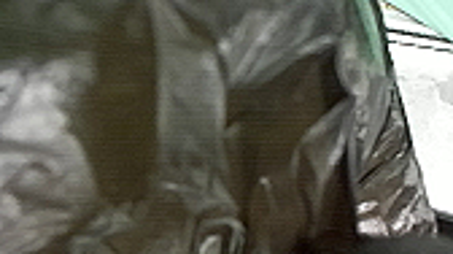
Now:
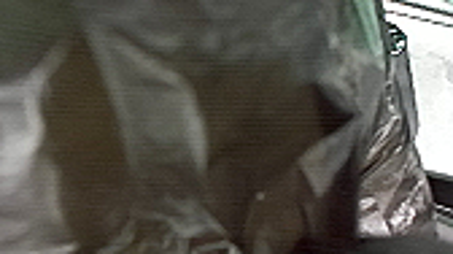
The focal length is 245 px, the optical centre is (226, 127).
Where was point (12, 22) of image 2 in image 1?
out of view
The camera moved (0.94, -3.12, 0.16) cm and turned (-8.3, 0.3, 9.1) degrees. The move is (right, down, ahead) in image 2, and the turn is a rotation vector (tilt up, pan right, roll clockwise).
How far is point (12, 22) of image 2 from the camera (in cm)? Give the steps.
Match in image 1: out of view, so can't triangulate
Depth by eye ≈ 8.9 cm
